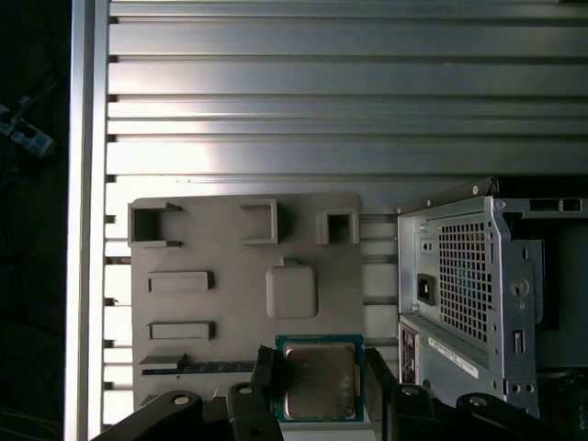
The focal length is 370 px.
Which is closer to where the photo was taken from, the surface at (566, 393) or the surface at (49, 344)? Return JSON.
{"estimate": "surface at (566, 393)"}

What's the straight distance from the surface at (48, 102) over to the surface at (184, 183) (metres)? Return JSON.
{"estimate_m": 1.149}

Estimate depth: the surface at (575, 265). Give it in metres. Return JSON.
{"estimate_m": 0.193}

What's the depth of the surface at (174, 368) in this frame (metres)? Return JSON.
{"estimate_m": 0.315}

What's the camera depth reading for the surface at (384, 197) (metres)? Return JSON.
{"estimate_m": 0.351}

